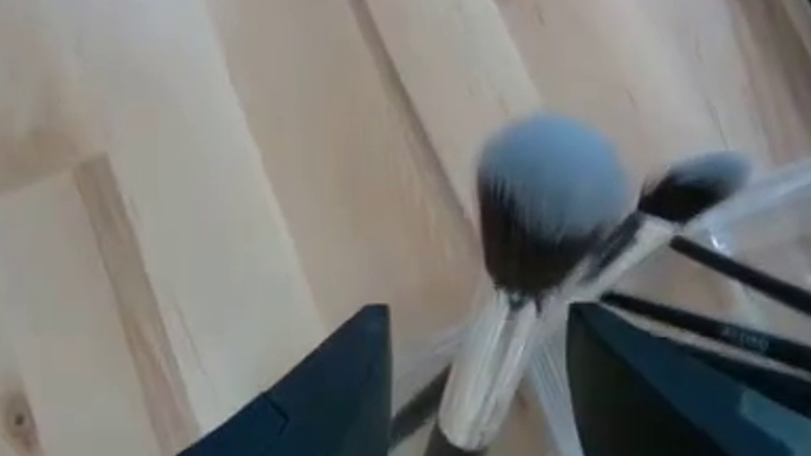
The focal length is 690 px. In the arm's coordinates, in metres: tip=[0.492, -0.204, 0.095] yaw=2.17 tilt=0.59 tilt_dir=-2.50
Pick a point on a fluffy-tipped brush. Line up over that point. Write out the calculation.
Fluffy-tipped brush: pixel (521, 251)
Where the gripper would land: (492, 338)
Gap right in the picture ≈ 0.003 m
Gap up in the picture ≈ 0.010 m
Picture right, in the arm's axes = (cos(yaw), sin(yaw)) = (cos(2.17), sin(2.17)) = (-0.564, 0.826)
Picture up, in the arm's axes = (-sin(yaw), cos(yaw)) = (-0.826, -0.564)
Move = gap right · picture right + gap up · picture up = 0.003 · (-0.564, 0.826) + 0.010 · (-0.826, -0.564) = (-0.010, -0.003) m
Goal = tip + move = (0.492, -0.204) + (-0.010, -0.003) = (0.482, -0.207) m
Distance to move = √((-0.010)² + (-0.003)²) = 0.010 m
Lined up to begin with (within 0.02 m)? 0.010 < 0.02, so yes
